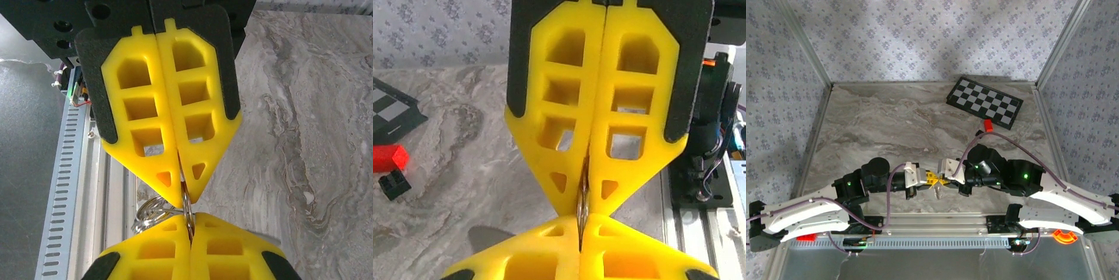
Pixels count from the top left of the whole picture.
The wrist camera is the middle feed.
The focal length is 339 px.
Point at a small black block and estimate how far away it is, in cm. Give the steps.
Position in the image: (395, 183)
Opposite edges: (387, 174), (400, 194)
Size in the image = √((400 - 387)² + (194 - 174)²) = 24 px
Actual size ≈ 3.5 cm
Distance from the camera = focal length · actual size / size in the image = 339 · 3.5 / 24 = 49.4 cm
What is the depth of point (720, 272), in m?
0.337
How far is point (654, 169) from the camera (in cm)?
9.1
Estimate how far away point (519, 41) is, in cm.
9.3
